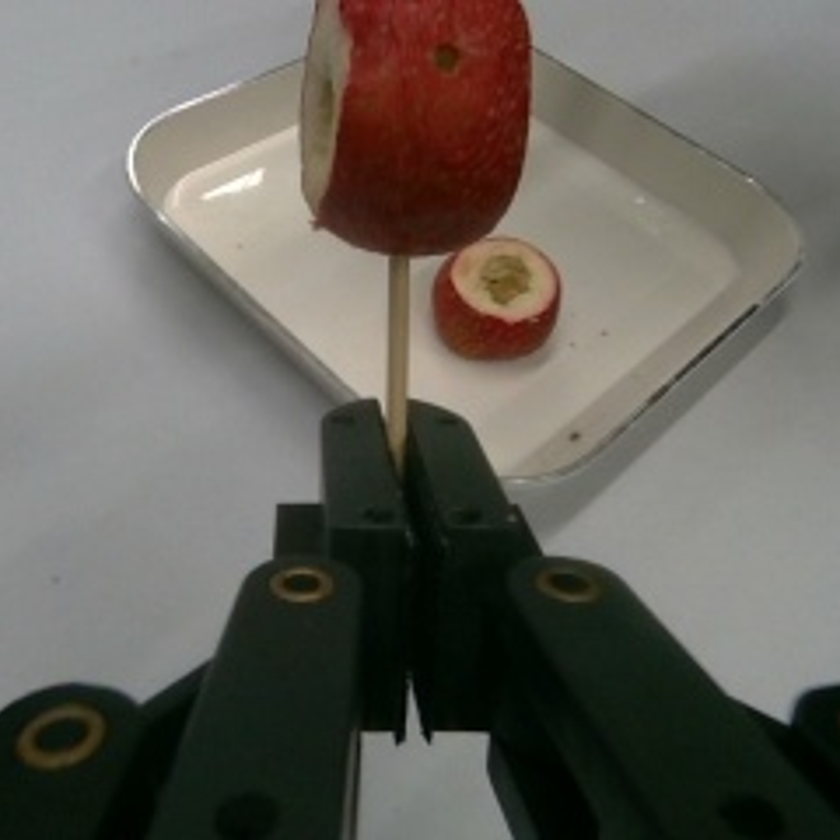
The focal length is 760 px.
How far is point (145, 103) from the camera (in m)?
0.25
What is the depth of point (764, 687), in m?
0.15
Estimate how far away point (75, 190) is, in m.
0.22
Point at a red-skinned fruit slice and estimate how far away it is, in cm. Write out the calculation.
Pixel: (495, 288)
Edges: (432, 299), (558, 299)
Span in pixels = 558 − 432 = 126 px
Physical span ≈ 3.0 cm
Distance from the camera = focal length × physical span ÷ span in pixels = 760 × 3.0 ÷ 126 = 18.1 cm
